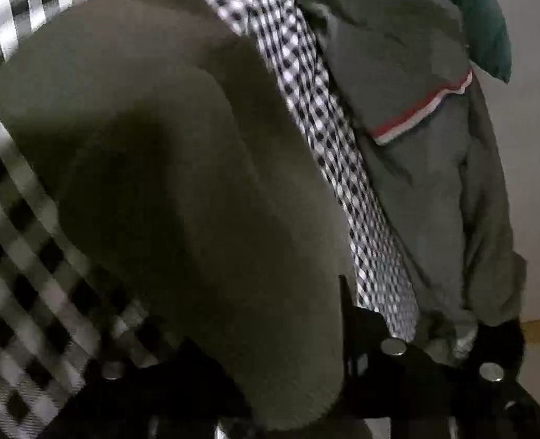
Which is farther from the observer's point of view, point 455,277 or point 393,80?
point 455,277

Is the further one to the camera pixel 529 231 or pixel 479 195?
pixel 529 231

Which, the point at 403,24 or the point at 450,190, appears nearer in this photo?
the point at 403,24

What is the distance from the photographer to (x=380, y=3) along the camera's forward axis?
232 millimetres

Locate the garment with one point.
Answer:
(184, 178)

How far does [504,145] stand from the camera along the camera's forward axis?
2.887ft

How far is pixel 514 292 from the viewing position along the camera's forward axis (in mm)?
429

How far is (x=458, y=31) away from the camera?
0.266 metres

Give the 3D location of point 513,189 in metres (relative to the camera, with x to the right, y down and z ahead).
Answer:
(0.910, -0.112, 0.955)

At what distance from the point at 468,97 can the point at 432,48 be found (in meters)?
0.080

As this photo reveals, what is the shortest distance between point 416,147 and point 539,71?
88.2 cm

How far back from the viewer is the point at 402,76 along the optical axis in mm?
267

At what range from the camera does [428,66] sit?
26.6 cm

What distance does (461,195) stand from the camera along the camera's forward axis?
0.342 meters

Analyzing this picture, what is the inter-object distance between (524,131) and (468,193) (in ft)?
2.712

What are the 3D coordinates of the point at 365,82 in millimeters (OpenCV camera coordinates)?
(86, -127, 268)

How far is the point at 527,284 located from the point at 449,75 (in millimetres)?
1432

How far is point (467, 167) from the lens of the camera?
12.56 inches
